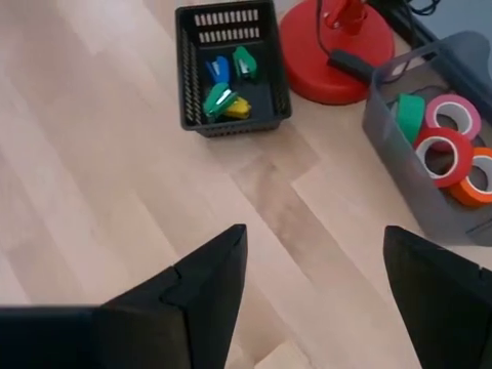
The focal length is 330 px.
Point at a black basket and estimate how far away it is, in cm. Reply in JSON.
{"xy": [217, 27], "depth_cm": 40.2}
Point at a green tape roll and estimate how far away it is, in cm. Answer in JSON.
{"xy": [410, 103], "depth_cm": 34.0}
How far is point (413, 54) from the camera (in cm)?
34.5
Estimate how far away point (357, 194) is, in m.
0.374
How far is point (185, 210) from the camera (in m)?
0.363
